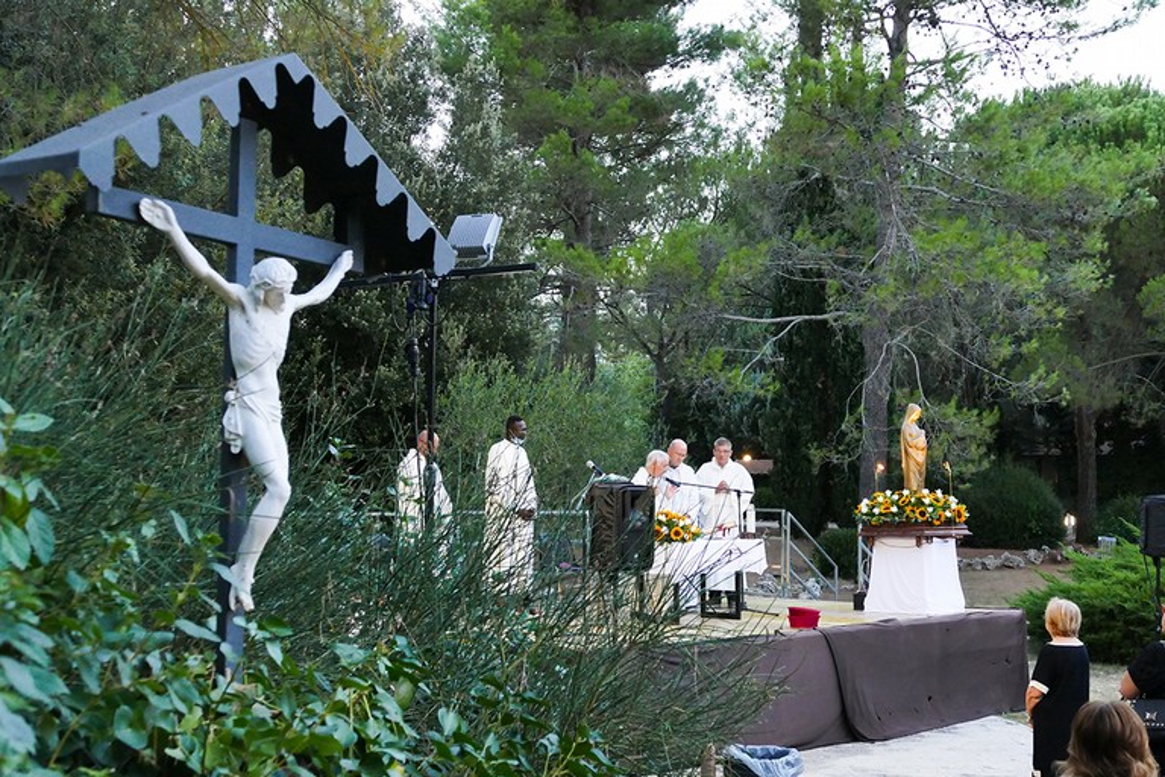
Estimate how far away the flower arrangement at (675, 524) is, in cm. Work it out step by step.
Opposite edges: (654, 529), (701, 529)
Real span ≈ 33.6 cm
Span in the image = 701 - 654 = 47 px
Focal length ≈ 1290 px
Distance = focal length * real span / span in the image = 1290 * 33.6 / 47 = 922.2 cm
